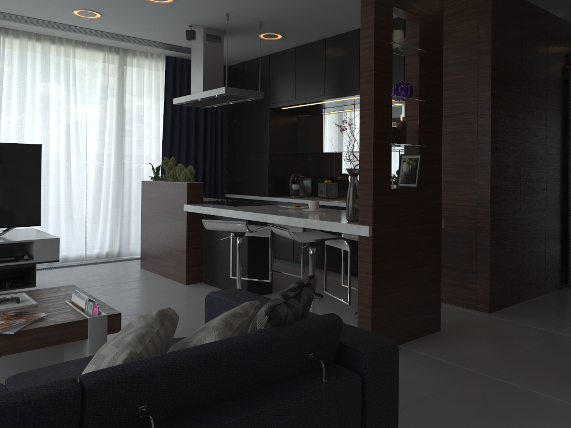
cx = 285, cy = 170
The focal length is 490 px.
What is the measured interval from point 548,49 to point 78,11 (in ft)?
14.2

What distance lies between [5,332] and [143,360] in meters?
1.35

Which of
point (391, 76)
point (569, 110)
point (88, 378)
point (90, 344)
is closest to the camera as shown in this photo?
point (88, 378)

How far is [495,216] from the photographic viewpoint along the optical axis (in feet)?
12.6

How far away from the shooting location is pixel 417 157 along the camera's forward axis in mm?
3186

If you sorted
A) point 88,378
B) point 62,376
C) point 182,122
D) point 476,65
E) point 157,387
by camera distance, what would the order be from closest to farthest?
point 88,378, point 157,387, point 62,376, point 476,65, point 182,122

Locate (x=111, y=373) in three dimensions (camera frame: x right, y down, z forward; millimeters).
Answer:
(-400, 468, 1135)

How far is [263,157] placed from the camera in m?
6.24

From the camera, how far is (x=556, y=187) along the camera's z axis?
457cm

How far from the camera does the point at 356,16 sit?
184 inches

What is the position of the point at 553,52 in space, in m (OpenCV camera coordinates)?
(2.46, -1.08, 4.52)

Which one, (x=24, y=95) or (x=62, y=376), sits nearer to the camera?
(x=62, y=376)

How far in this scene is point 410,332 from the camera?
10.3 ft

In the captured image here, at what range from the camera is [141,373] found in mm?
1161

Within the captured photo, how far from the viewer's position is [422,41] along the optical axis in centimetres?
322

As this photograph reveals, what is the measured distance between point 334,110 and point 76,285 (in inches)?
133

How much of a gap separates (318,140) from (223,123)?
4.98ft

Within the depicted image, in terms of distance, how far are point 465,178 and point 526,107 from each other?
0.88m

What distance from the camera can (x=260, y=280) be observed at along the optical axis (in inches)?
158

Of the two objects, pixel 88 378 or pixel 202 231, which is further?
pixel 202 231

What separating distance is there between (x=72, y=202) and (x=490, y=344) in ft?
15.0

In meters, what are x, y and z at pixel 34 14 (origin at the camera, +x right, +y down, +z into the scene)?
(-2.39, -1.48, 4.69)
